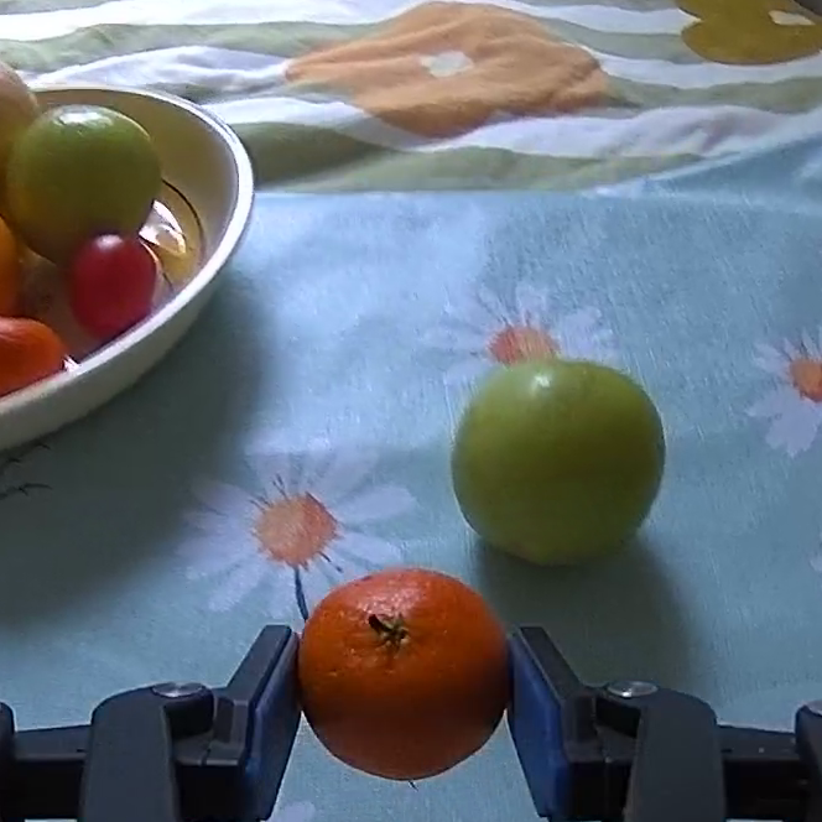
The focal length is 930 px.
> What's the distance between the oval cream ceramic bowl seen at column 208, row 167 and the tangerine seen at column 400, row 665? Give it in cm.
Around 24.0 centimetres.
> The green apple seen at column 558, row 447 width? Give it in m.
Around 0.051 metres.
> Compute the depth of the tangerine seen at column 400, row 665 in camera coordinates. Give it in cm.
Around 12.3 centimetres.
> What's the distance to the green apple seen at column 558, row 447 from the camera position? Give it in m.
Around 0.208 metres.
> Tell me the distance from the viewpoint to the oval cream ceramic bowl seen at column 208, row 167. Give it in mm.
Around 316 millimetres.
